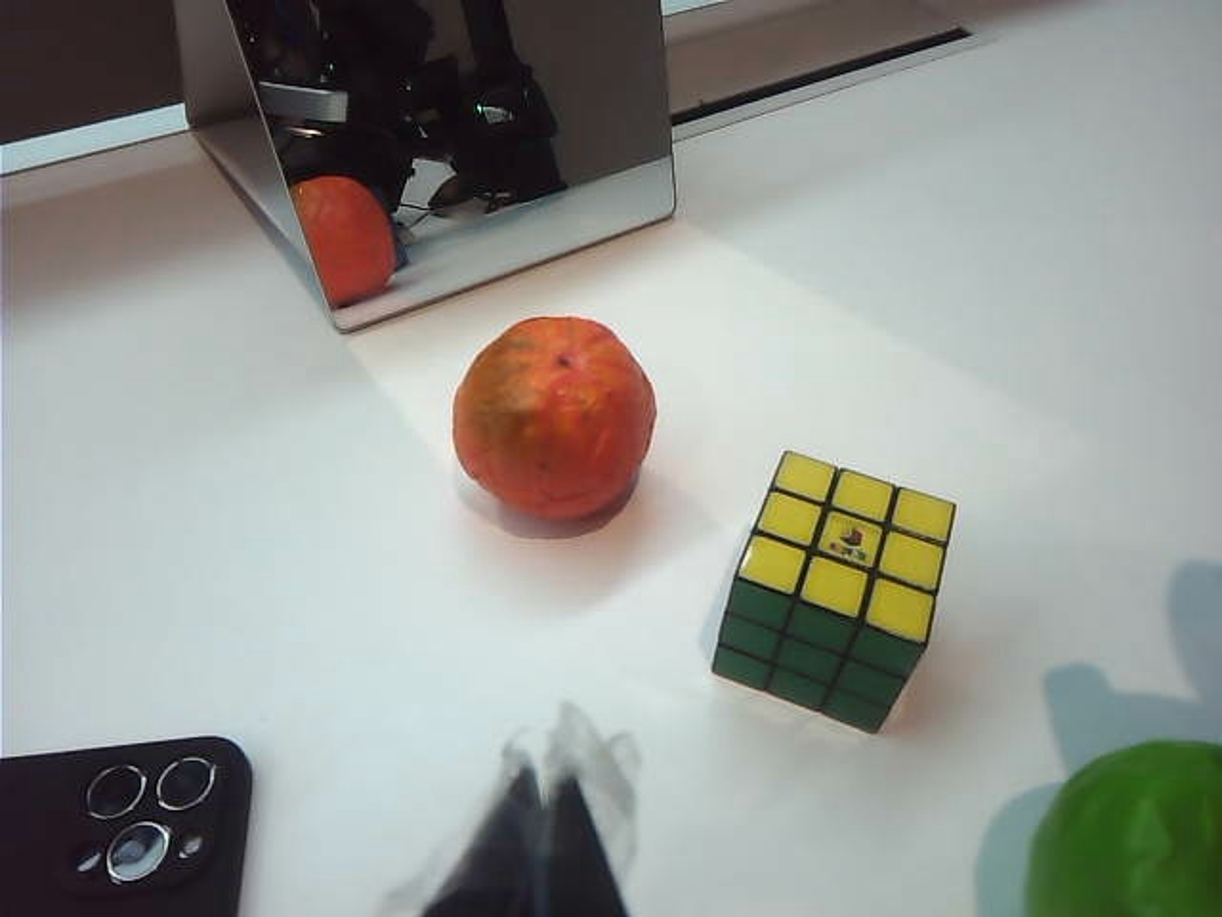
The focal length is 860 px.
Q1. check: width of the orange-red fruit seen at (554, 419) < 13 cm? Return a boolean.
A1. true

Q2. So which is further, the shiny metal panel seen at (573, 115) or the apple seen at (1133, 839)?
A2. the shiny metal panel

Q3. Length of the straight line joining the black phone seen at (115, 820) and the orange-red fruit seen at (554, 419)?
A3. 17.3 cm

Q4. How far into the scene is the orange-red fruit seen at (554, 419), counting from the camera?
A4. 28.9 cm

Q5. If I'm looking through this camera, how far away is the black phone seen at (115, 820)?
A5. 24.6 cm

